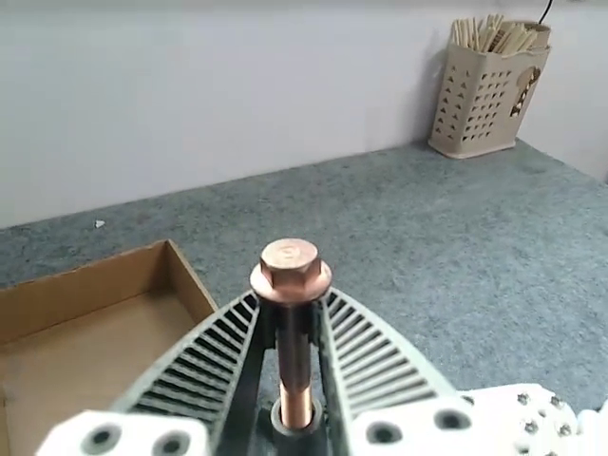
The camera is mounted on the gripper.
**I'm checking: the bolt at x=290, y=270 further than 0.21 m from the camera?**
No

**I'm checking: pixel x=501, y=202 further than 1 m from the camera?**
No

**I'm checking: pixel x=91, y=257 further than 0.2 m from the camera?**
Yes

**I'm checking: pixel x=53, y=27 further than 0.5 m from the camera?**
No

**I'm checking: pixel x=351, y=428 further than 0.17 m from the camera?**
No

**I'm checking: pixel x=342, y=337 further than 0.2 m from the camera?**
No

